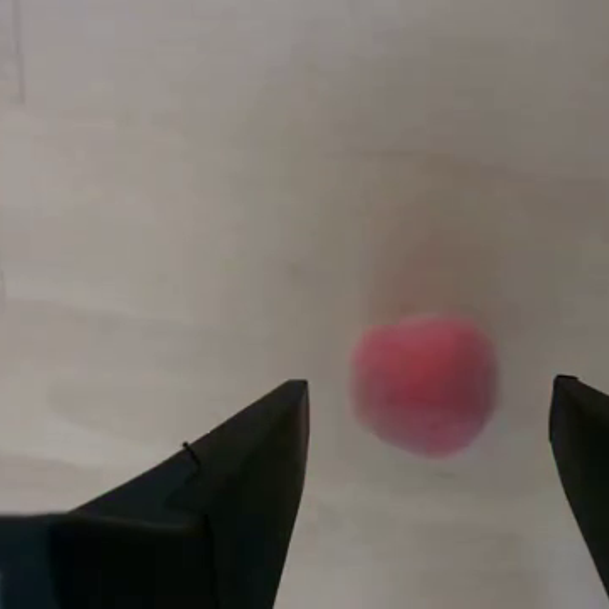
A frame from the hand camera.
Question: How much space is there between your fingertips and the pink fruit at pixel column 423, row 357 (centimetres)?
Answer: 3.1 cm

